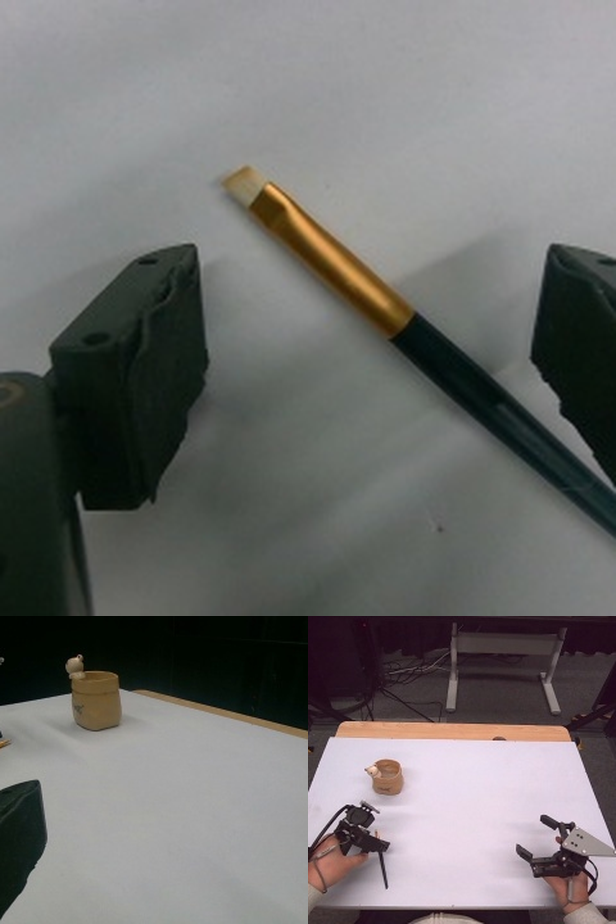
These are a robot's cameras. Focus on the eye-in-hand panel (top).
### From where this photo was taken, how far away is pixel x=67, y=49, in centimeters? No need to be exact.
11

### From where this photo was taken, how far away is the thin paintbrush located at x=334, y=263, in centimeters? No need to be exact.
11

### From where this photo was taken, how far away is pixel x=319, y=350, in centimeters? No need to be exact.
11

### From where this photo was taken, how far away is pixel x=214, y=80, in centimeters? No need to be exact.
11

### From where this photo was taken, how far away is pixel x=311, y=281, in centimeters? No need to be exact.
11

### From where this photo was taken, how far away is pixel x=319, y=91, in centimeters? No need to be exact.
11

